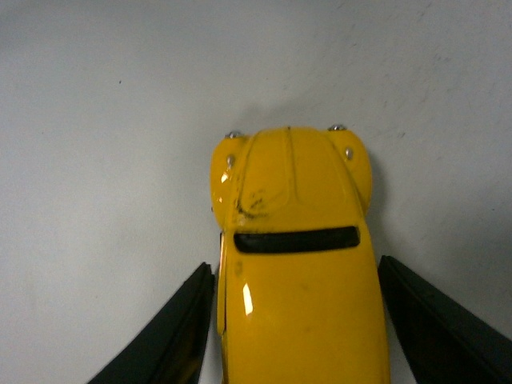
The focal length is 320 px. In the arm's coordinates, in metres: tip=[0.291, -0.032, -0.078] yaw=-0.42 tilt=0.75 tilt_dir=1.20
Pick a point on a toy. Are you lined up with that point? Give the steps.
Toy: pixel (296, 265)
Going straight down, the gripper lands at: (281, 267)
Gap right in the picture ≈ 0.002 m
Gap up in the picture ≈ 0.001 m
Picture right, in the arm's axes = (cos(yaw), sin(yaw)) = (cos(-0.42), sin(-0.42)) = (0.913, -0.408)
Picture up, in the arm's axes = (-sin(yaw), cos(yaw)) = (0.408, 0.913)
Move = gap right * picture right + gap up * picture up = 0.002 * (0.913, -0.408) + 0.001 * (0.408, 0.913) = (0.002, 0.000) m
Goal = tip + move = (0.291, -0.032) + (0.002, 0.000) = (0.293, -0.032) m
Length of the move = sqrt(0.002^2 + 0.000^2) = 0.002 m
Lined up (within 0.02 m)? 0.002 < 0.02, so yes
